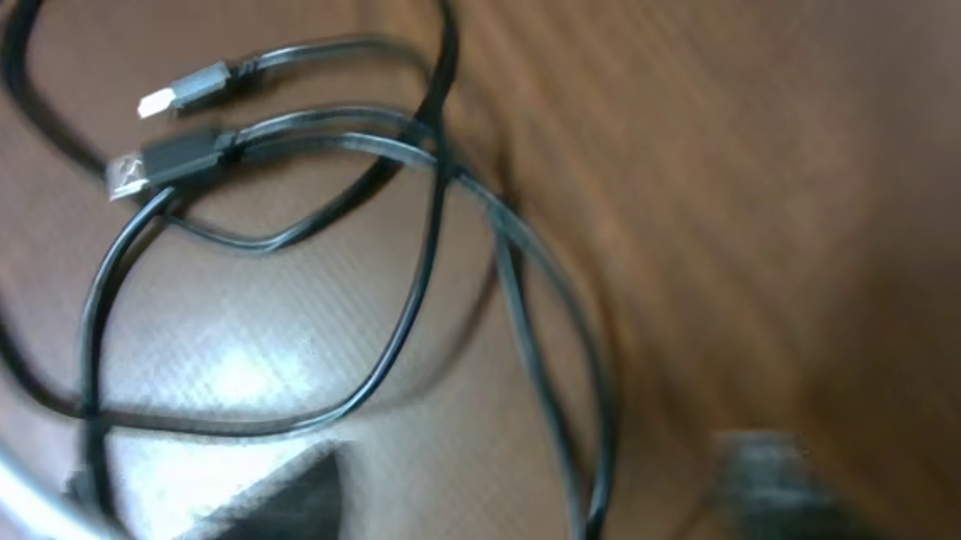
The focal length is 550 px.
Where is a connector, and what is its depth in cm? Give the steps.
Pixel: (200, 86)
Endpoints: (139, 116), (231, 74)
Apparent size = √((231 − 139)² + (116 − 74)²) = 101 px
Physical size ≈ 3.8 cm
Depth = focal length × physical size ÷ apparent size = 550 × 3.8 ÷ 101 = 20.7 cm
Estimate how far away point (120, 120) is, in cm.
19.6
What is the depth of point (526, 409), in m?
0.183
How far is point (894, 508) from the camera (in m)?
0.179
